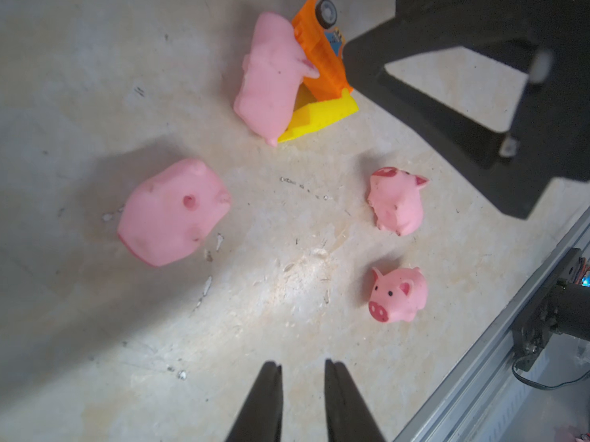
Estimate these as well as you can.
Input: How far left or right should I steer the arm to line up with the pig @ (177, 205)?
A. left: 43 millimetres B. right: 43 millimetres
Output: A
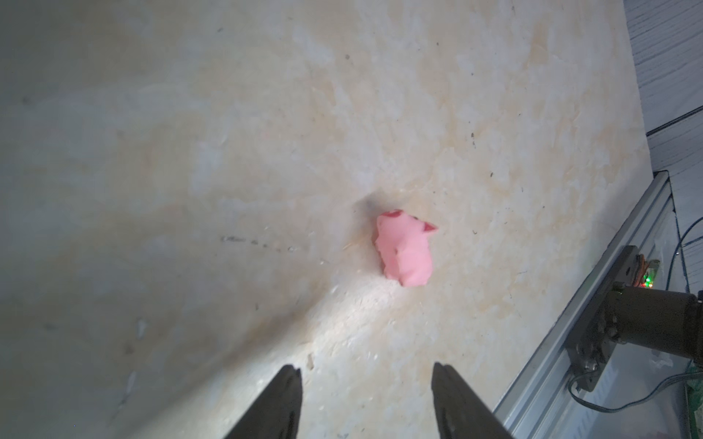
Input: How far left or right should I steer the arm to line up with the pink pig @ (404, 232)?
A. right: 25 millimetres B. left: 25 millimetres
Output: A
